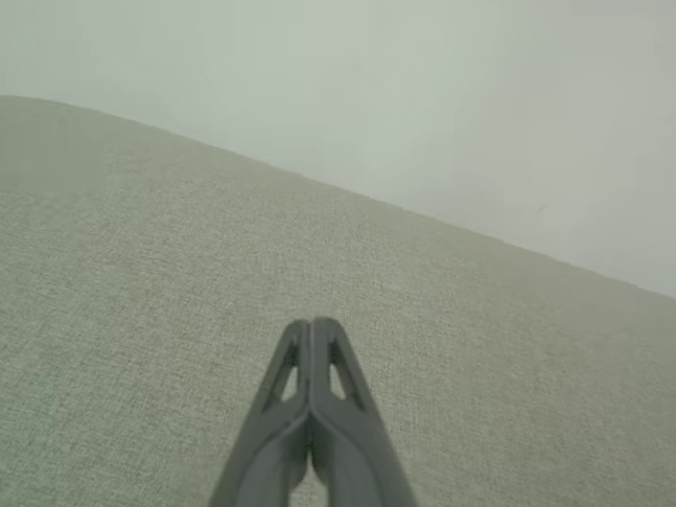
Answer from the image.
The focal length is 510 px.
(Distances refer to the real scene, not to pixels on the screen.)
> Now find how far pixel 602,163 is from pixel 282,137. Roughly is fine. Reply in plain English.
About 384 mm apart.
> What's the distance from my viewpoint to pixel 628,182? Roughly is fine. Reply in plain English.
645 mm.
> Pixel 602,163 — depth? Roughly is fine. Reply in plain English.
Close to 636 mm.
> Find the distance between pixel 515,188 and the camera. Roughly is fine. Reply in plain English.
Estimated at 653 mm.
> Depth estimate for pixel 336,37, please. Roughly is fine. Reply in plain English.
That's 586 mm.
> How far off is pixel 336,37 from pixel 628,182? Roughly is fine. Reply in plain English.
389 mm
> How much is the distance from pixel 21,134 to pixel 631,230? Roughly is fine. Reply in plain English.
Approximately 684 mm.
